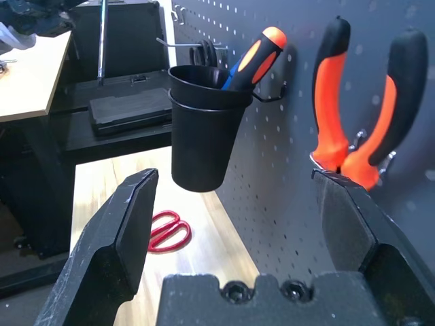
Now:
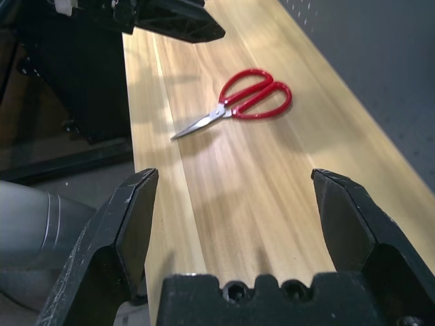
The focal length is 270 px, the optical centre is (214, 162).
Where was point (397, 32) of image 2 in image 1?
[241, 198]
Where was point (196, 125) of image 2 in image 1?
hidden
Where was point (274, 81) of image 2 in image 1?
[180, 220]
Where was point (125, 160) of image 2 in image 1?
hidden
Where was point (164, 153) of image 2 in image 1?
hidden
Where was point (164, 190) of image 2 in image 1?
hidden
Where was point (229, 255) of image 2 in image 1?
out of view
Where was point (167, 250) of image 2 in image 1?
out of view
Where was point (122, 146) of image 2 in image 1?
hidden
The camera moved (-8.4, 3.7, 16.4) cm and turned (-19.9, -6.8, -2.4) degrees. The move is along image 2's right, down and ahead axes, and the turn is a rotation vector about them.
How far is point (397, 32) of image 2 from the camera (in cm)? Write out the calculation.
Match in image 1: (241, 198)
Lens distortion: small
With the camera's turn undone = (241, 198) rotated by (19.9, 6.8, 2.4) degrees = (275, 105)
Shift in x = 275 - 397 = -122 px
Pixels from centre = 275 - 214 = 61 px
Depth = (focal length * move right - pixels from centre * move ahead) / shift = (270 * (-8.4) - 61 * 16.4) / (-122) = (-2268 - 1000.4) / (-122) = -3268.4 / (-122) = 26.8 cm
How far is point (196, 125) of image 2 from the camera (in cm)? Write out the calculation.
Match in image 1: hidden, so can't triangulate
Estimated depth ≈ 33.0 cm
